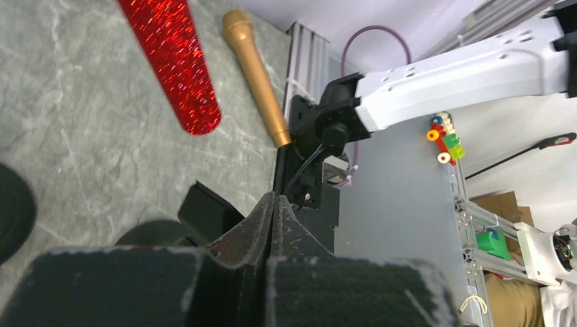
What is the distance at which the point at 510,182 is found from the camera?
4.760 ft

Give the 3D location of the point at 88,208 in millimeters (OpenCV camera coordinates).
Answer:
(-208, 45, 304)

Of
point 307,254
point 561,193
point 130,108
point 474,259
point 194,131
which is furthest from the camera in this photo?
point 561,193

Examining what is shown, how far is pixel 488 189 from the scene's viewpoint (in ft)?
5.051

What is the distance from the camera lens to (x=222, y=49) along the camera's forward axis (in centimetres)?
48.0

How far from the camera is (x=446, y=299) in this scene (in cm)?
3.2

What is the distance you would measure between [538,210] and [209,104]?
2069 millimetres

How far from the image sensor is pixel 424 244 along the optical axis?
59.7 cm

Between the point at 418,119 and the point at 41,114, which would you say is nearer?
the point at 41,114

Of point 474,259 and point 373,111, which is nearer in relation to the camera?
point 373,111

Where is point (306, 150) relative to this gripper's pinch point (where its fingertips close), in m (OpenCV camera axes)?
(0.035, -0.041, 0.306)

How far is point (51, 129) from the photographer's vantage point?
309 mm

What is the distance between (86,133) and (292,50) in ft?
1.286

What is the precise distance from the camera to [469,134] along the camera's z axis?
1.102m

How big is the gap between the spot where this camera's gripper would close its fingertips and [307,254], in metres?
0.074

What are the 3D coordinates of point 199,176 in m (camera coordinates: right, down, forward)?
(-0.115, 0.014, 0.384)

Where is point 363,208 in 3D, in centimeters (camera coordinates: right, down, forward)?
(13.8, 7.7, 53.2)

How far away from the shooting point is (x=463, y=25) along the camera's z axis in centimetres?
59.9

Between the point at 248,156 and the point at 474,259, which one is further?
the point at 474,259

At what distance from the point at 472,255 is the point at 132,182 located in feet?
2.335

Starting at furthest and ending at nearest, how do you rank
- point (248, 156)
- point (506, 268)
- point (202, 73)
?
point (506, 268)
point (248, 156)
point (202, 73)

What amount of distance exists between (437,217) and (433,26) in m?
0.410

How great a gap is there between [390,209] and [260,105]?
32.3 centimetres

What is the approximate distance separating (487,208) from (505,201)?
89 millimetres

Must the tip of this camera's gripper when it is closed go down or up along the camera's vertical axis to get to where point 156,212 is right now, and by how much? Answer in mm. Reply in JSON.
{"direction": "down", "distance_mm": 37}

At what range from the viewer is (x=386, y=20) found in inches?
23.50

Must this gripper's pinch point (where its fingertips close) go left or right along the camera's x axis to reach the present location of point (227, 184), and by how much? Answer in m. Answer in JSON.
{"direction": "left", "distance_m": 0.076}
